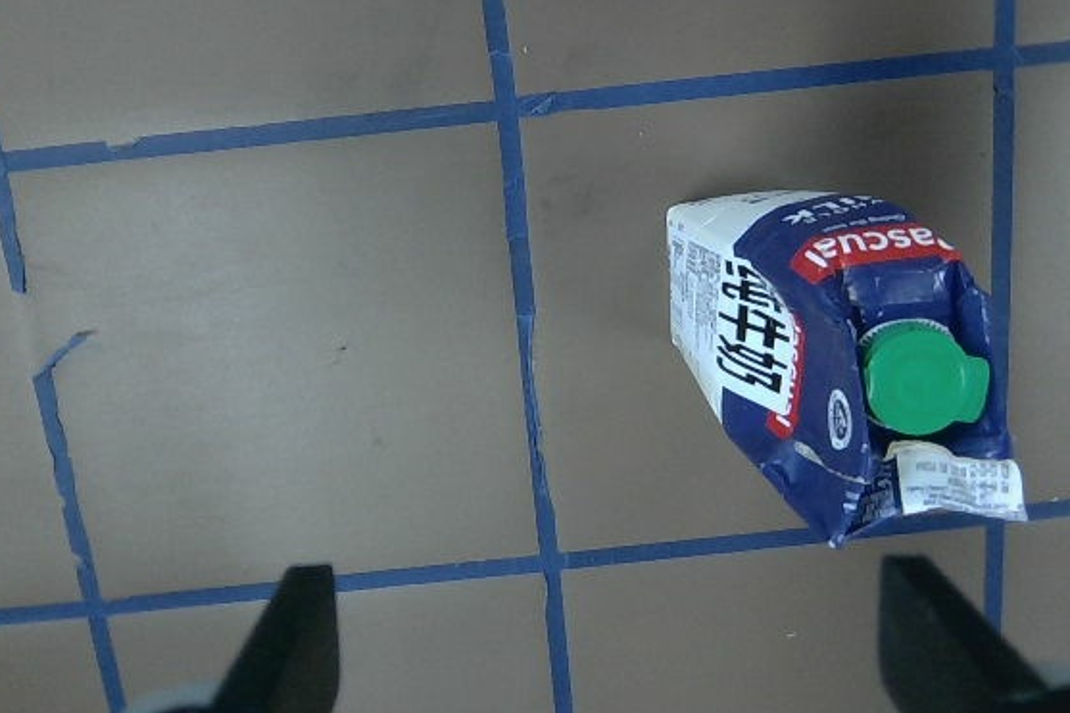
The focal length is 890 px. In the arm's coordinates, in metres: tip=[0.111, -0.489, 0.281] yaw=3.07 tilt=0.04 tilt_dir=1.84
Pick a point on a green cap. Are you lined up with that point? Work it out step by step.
Green cap: at (926, 387)
Spot straight below the gripper: (552, 287)
Error right in the picture ≈ 0.100 m
Error up in the picture ≈ 0.004 m
Picture right, in the arm's axes = (cos(yaw), sin(yaw)) = (cos(3.07), sin(3.07)) = (-0.997, 0.072)
Picture up, in the arm's axes = (-sin(yaw), cos(yaw)) = (-0.072, -0.997)
Move = error right * picture right + error up * picture up = 0.100 * (-0.997, 0.072) + 0.004 * (-0.072, -0.997) = (-0.100, 0.003) m
New position = tip + move = (0.111, -0.489) + (-0.100, 0.003) = (0.011, -0.486) m
Length of the move = sqrt((-0.100)^2 + 0.003^2) = 0.100 m
Lined up (within 0.02 m)? 0.100 >= 0.02, so no
